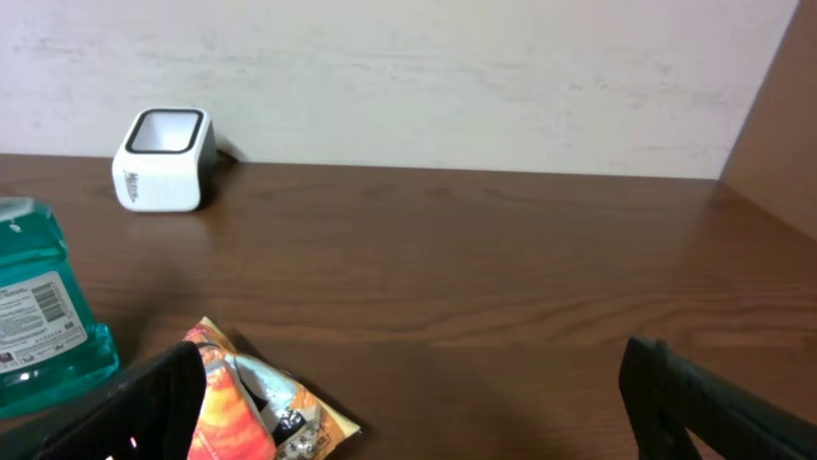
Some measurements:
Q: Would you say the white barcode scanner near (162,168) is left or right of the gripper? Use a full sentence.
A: Relative to the end effector, the white barcode scanner near (162,168) falls on the left.
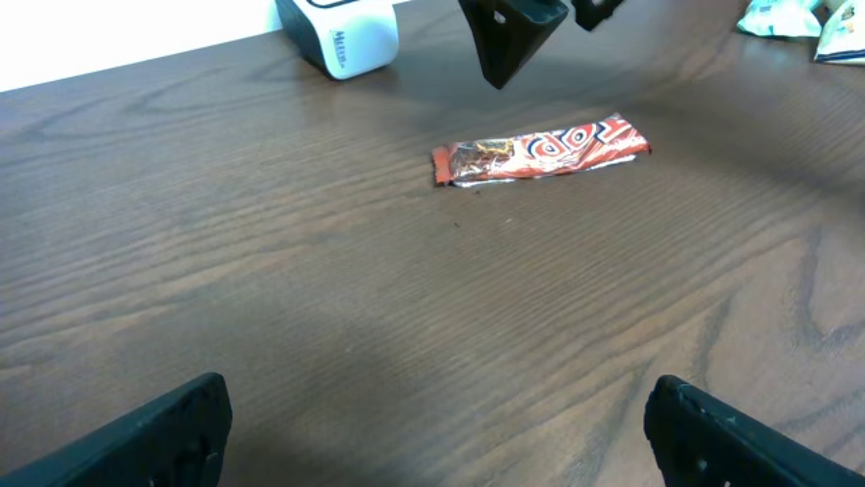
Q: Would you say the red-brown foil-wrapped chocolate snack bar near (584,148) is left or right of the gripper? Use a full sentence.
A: Relative to the end effector, the red-brown foil-wrapped chocolate snack bar near (584,148) falls on the right.
